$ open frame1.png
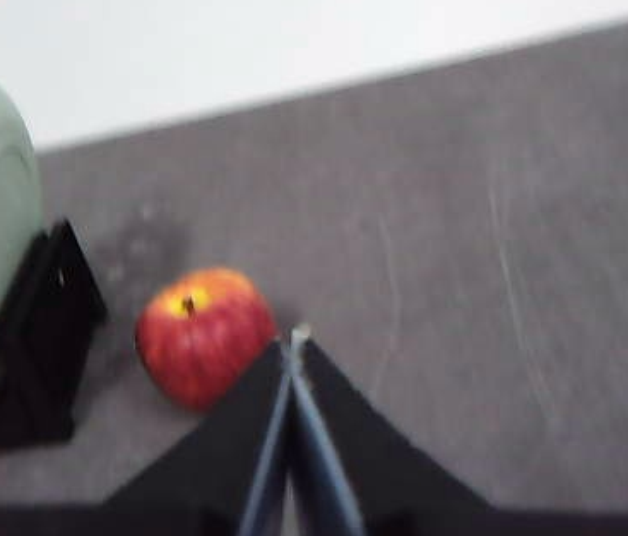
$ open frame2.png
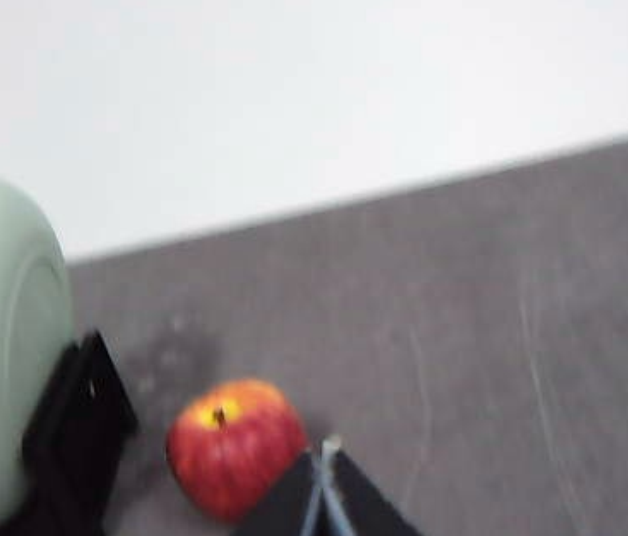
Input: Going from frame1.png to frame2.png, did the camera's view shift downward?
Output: no
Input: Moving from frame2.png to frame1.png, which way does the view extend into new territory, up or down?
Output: down
